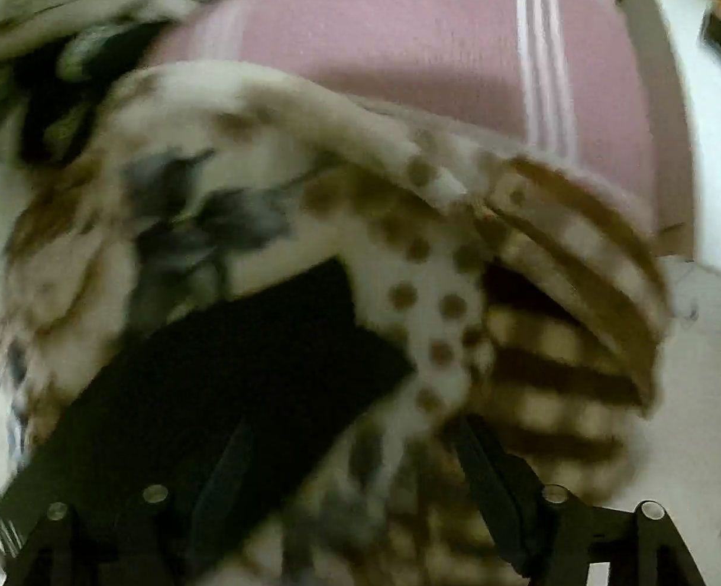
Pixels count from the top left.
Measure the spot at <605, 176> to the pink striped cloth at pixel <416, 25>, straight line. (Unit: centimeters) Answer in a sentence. A string stretched from the spot at <605, 176> to the pink striped cloth at pixel <416, 25> would measure 10.3 cm.
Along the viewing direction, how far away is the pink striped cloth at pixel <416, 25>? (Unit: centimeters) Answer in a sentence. The pink striped cloth at pixel <416, 25> lies at roughly 13.2 cm from the camera.
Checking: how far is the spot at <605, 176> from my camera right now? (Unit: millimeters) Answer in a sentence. Looking through the camera, the spot at <605, 176> is about 119 mm away.
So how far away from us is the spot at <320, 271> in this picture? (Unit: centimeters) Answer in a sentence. In camera coordinates, the spot at <320, 271> has a depth of 12.5 cm.
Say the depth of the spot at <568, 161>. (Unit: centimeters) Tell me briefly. The spot at <568, 161> is at a depth of 12.1 cm.
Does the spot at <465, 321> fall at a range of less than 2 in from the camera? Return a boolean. False
